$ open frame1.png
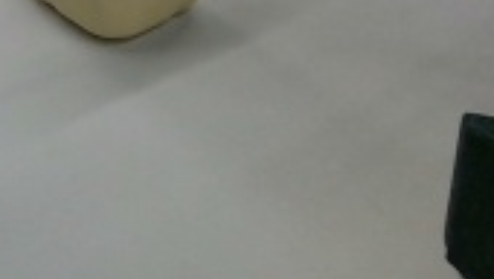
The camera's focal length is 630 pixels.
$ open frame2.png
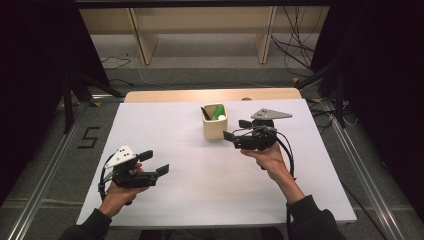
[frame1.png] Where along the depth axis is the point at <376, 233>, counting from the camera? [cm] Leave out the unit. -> 27.3
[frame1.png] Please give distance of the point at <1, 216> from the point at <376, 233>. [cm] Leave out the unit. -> 15.2
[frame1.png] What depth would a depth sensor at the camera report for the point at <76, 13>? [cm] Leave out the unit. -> 30.9
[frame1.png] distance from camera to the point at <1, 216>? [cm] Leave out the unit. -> 22.6
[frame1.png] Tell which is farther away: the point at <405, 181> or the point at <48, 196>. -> point at <405, 181>
